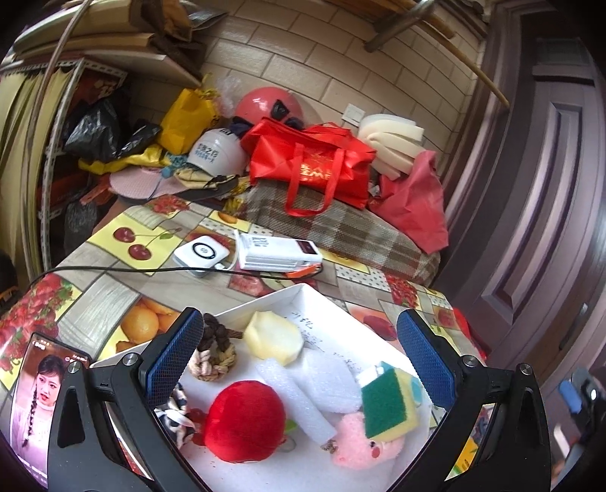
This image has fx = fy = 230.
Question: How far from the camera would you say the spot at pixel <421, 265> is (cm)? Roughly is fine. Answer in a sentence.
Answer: The estimated depth of the spot at pixel <421, 265> from the camera is 73 centimetres.

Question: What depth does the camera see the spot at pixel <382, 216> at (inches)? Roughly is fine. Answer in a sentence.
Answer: Looking through the camera, the spot at pixel <382, 216> is about 30 inches away.

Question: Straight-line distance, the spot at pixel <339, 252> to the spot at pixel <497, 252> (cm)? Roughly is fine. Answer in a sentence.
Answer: The real-world distance between the spot at pixel <339, 252> and the spot at pixel <497, 252> is approximately 68 centimetres.

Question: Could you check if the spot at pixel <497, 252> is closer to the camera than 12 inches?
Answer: No

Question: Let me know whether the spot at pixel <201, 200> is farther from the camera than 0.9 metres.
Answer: No

